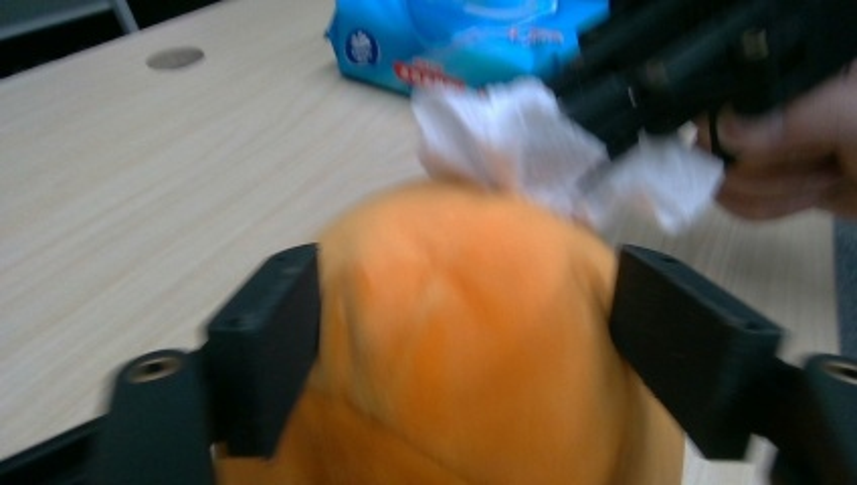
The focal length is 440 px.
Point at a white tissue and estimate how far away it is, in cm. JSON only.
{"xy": [504, 142], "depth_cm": 11.6}
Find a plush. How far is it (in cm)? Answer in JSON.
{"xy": [473, 389], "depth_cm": 9.9}
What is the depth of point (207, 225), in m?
0.252
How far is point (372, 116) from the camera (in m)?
0.334
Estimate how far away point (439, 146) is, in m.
0.123
